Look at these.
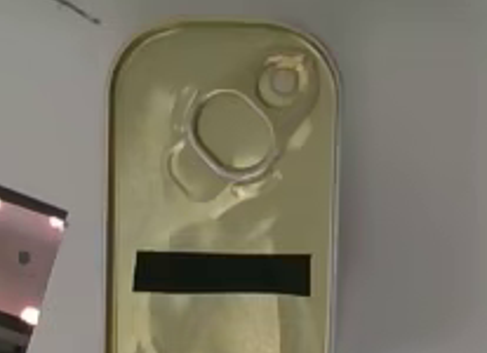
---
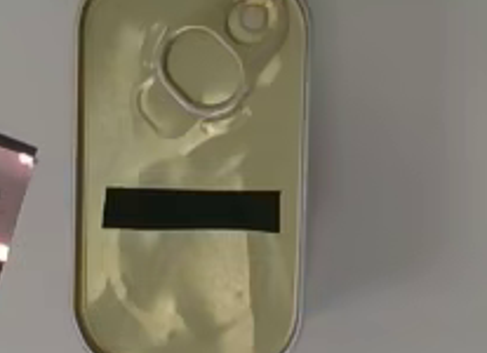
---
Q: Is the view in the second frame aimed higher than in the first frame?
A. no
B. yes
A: A.
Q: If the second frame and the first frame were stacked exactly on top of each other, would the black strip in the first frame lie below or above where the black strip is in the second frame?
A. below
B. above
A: A.
